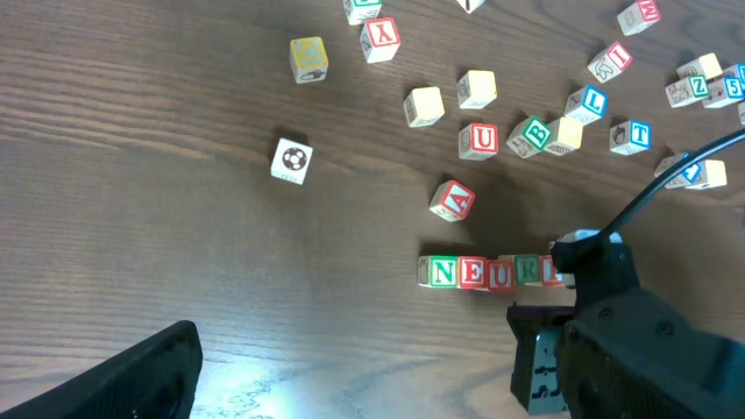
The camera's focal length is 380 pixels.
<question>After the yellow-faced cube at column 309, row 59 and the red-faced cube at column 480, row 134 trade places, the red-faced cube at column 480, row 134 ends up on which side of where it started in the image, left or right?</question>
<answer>left</answer>
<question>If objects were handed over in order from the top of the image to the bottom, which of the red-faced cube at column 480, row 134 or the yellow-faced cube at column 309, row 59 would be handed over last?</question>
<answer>the red-faced cube</answer>
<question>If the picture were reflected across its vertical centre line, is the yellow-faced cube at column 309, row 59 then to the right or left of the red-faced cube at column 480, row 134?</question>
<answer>right</answer>
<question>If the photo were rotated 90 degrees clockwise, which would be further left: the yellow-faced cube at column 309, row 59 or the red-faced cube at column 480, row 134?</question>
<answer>the red-faced cube</answer>
